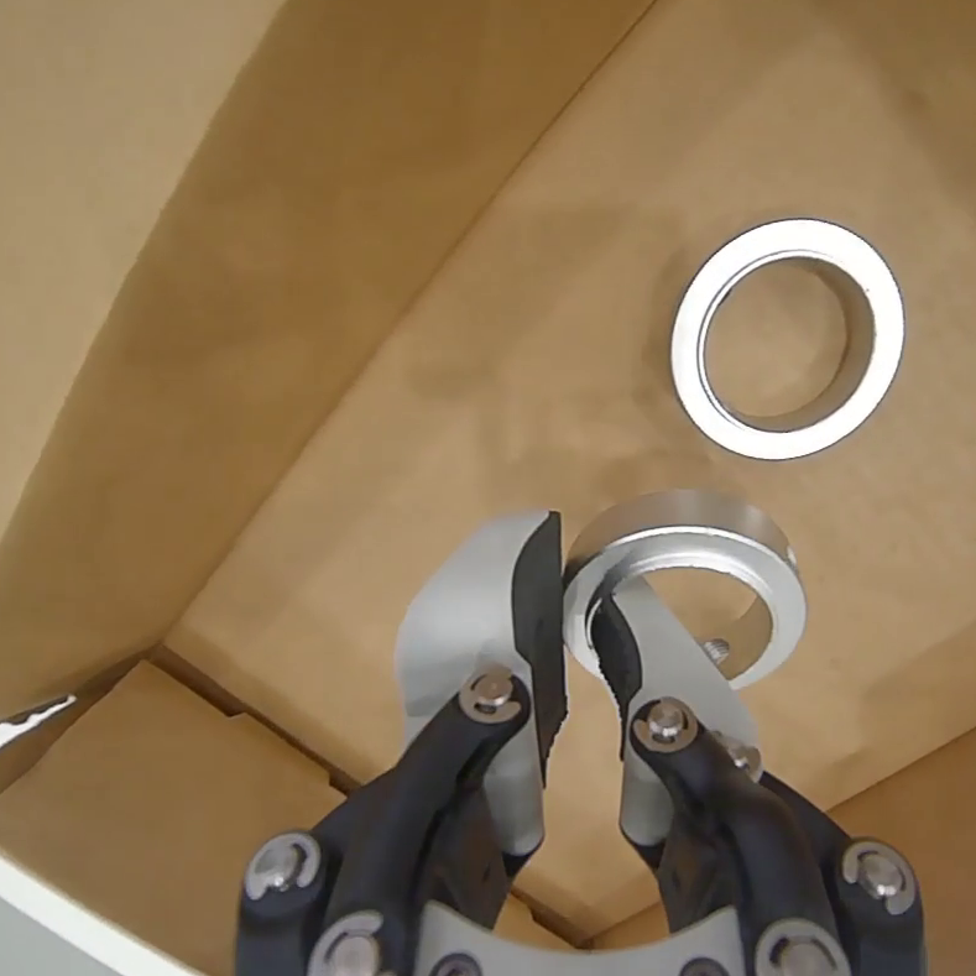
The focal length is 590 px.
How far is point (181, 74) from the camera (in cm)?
7.5
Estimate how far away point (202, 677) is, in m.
0.198
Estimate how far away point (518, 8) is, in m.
0.091
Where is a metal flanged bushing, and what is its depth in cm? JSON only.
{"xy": [817, 243], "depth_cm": 11.6}
